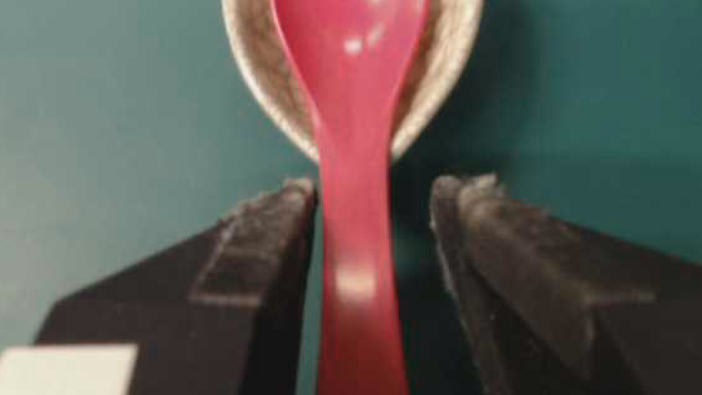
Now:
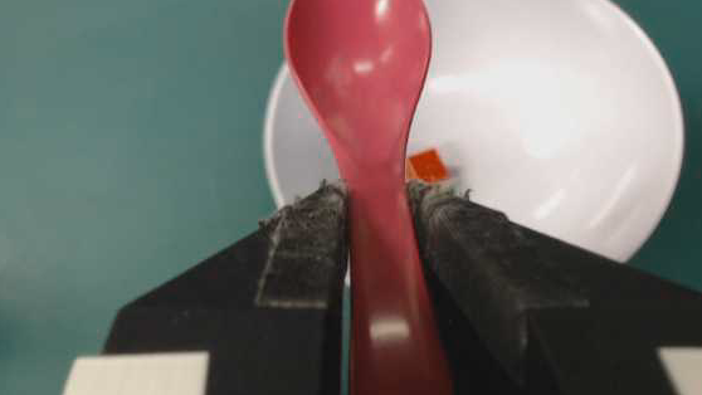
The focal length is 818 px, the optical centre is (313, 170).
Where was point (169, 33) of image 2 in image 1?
out of view
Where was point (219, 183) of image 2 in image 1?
out of view
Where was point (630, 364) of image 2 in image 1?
on the gripper
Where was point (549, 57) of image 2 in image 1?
out of view
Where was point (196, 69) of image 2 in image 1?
out of view
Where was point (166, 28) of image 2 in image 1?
out of view
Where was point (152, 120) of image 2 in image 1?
out of view
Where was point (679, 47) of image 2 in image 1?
out of view
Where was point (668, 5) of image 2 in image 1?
out of view
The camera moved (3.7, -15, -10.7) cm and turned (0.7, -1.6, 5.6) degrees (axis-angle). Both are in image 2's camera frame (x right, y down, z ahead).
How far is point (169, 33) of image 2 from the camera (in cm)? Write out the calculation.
Match in image 1: out of view, so can't triangulate
Depth by eye ≈ 42.2 cm
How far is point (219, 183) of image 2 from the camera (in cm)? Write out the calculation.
Match in image 1: out of view, so can't triangulate
Depth by eye ≈ 37.9 cm
